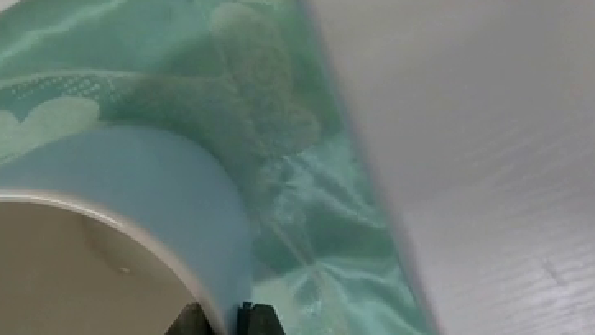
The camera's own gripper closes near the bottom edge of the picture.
- After going 0.01 meters forward, am I still short of the blue mug at pixel (x=20, y=291)?
A: Yes
B: No
- A: Yes
- After going 0.19 meters forward, am I still short of the mint-green patterned cloth at pixel (x=181, y=35)?
A: No
B: Yes
- A: No
- need to line the fingers up with the blue mug at pixel (x=20, y=291), which way, left or right?
A: right
B: left
- B: left
